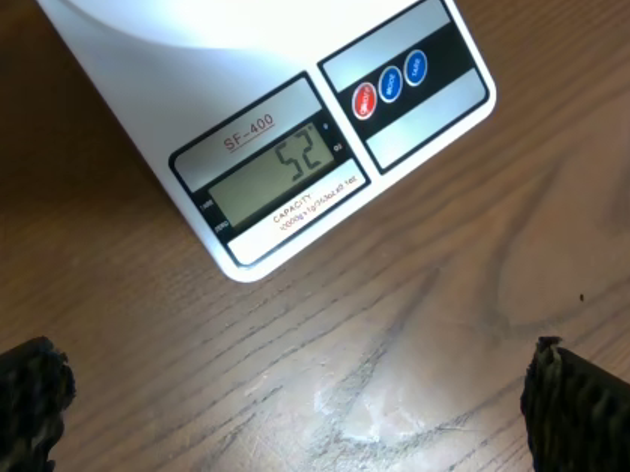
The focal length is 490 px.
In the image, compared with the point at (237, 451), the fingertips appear higher.
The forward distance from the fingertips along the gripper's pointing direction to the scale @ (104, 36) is 0.115 metres.
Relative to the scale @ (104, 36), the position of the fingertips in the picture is lower.
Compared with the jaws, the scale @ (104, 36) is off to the left.
